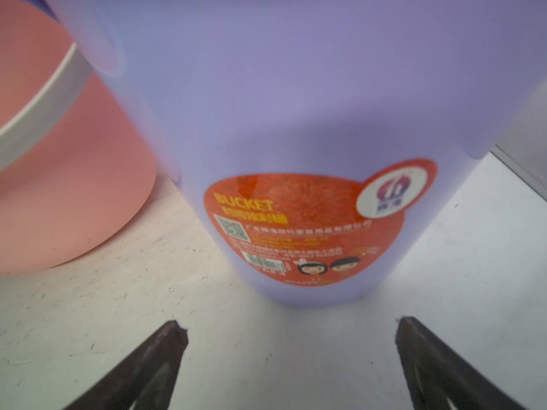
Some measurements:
[request] Which is the far one, the purple bucket at pixel (319, 106) or the orange label at pixel (305, 227)?
[reply] The orange label.
[request] How much greater is the camera distance to the point at (363, 333) than to the point at (263, 103)?
[reply] About 0.096 meters.
[request] I'm trying to figure out how much farther back the point at (71, 174) is than the point at (249, 213). Any idea?
[reply] About 0.086 meters.
